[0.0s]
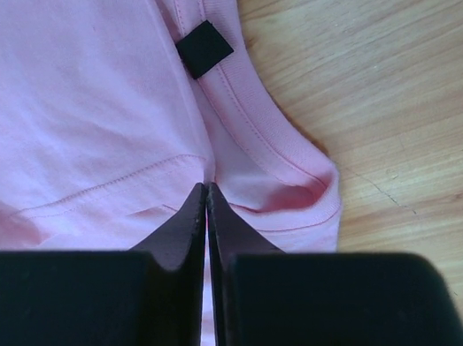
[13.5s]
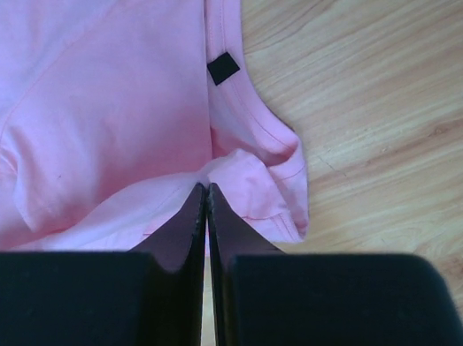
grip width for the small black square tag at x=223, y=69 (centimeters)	2
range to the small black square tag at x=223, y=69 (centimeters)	24
